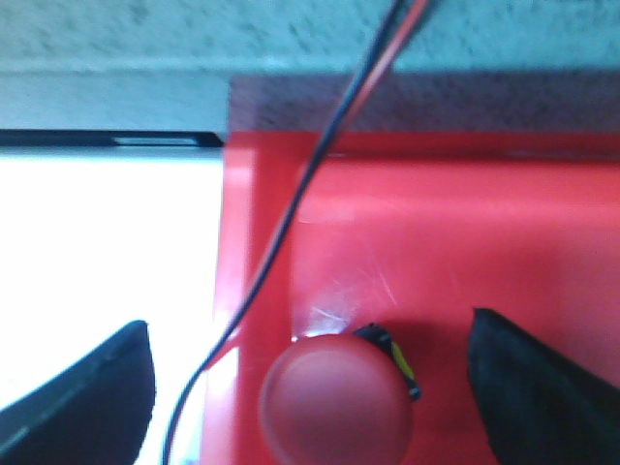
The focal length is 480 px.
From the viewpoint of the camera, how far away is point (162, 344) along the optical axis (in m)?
0.21

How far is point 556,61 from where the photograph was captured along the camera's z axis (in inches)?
4.22

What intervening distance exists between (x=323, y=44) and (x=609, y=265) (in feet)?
0.47

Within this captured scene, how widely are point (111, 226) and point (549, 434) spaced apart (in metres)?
0.19

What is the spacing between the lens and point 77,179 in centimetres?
22.4

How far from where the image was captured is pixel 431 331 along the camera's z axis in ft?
0.62

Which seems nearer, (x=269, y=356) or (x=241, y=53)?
(x=241, y=53)

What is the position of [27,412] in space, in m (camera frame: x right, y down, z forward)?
(-0.044, 0.030, 0.076)

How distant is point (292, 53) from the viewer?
0.12 meters

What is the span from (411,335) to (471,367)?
3.01 inches

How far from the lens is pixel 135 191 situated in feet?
0.72

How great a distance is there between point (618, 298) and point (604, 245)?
21 mm

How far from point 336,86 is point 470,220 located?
0.10 m

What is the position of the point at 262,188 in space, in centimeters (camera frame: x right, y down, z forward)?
(-1.7, -1.3, 18.3)

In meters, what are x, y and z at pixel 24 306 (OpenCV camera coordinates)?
(-0.127, 0.038, 0.217)

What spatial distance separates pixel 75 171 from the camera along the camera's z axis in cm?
22.5

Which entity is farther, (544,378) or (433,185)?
(433,185)

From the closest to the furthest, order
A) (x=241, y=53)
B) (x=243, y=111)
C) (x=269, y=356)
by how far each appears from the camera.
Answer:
(x=241, y=53)
(x=243, y=111)
(x=269, y=356)

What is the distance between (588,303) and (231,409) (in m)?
0.14

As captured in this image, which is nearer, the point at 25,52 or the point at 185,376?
the point at 25,52

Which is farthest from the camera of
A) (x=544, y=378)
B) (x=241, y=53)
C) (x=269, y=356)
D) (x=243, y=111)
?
(x=269, y=356)

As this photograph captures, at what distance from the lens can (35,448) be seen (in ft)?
0.22

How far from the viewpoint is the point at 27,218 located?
0.735 ft
